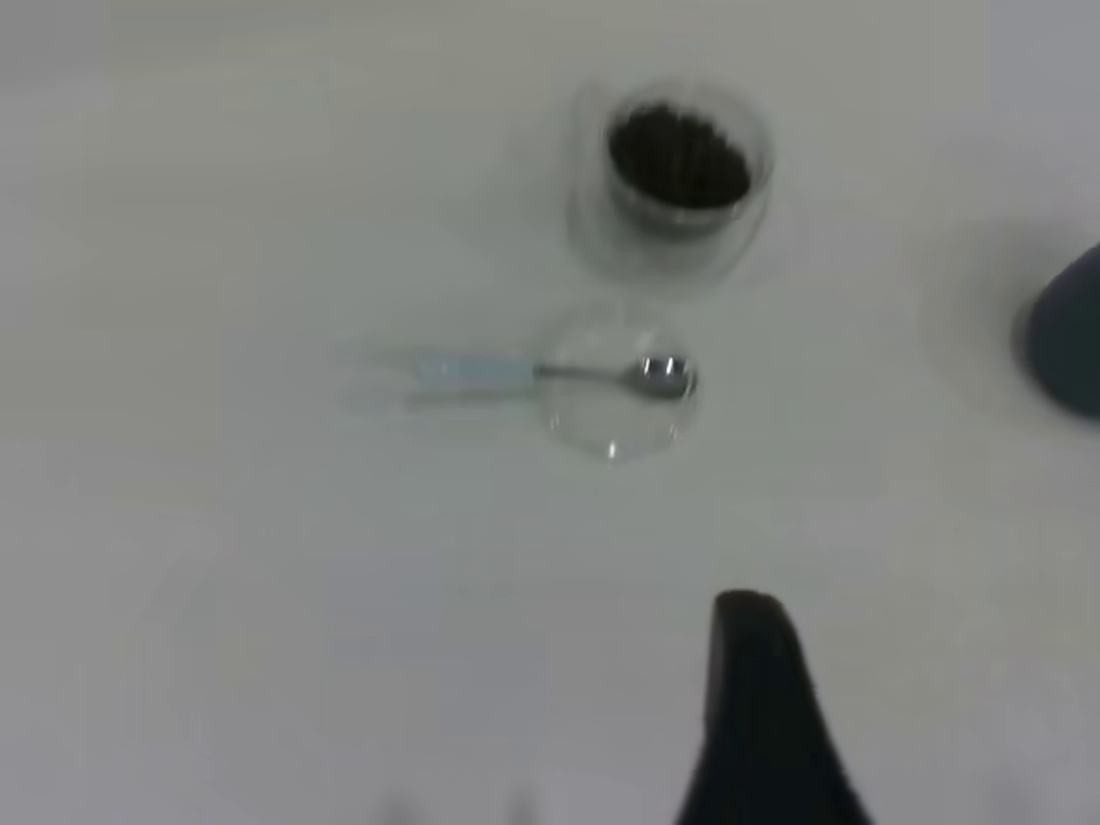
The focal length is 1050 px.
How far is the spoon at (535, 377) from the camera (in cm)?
55.2
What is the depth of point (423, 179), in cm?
59.1
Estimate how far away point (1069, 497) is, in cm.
55.5
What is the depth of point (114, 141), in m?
0.578
